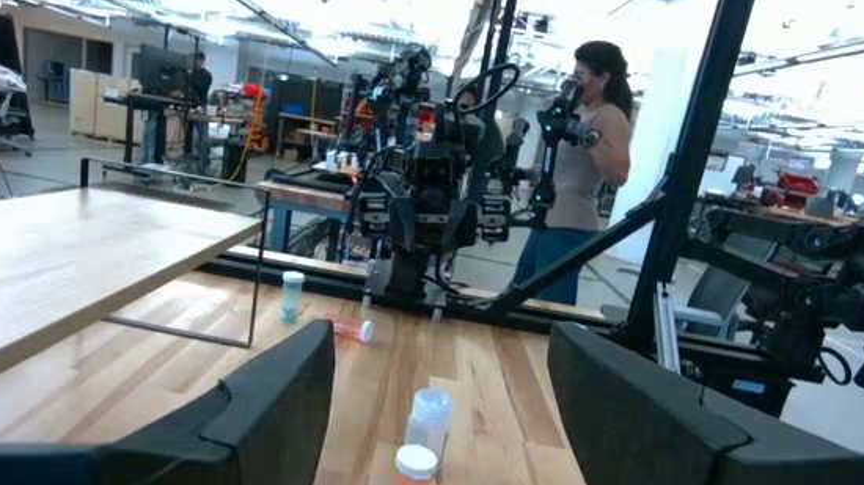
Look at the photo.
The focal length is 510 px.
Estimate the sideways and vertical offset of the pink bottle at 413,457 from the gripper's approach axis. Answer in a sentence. It's 5 millimeters to the left and 175 millimeters down.
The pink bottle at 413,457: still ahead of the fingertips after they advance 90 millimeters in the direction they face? Yep
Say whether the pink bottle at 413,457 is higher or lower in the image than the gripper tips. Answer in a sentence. In the image, the pink bottle at 413,457 appears lower than the gripper tips.
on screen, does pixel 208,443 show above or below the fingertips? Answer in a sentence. Pixel 208,443 appears below the fingertips in the camera image.
